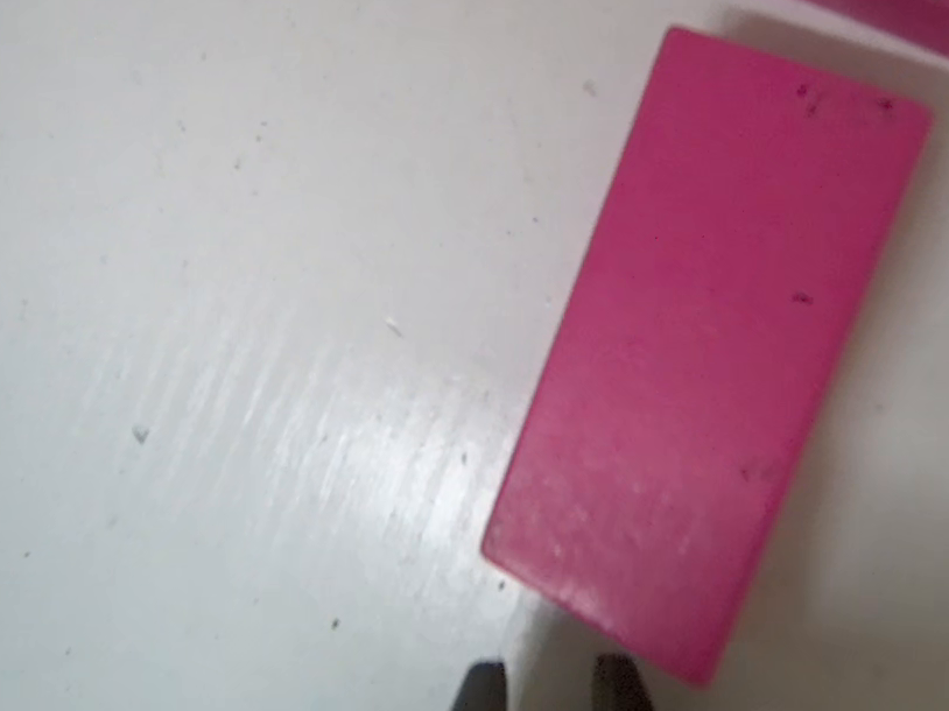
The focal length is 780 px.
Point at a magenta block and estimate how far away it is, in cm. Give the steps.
Location: (711, 353)
Edge pixels: (585, 622), (805, 65)
Size in the image = √((805 - 585)² + (622 - 65)²) = 599 px
Real size ≈ 6.2 cm
Distance from the camera = focal length × real size / size in the image = 780 × 6.2 / 599 = 8.1 cm
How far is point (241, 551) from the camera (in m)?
0.119
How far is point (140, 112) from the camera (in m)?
0.130
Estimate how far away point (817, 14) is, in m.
0.096
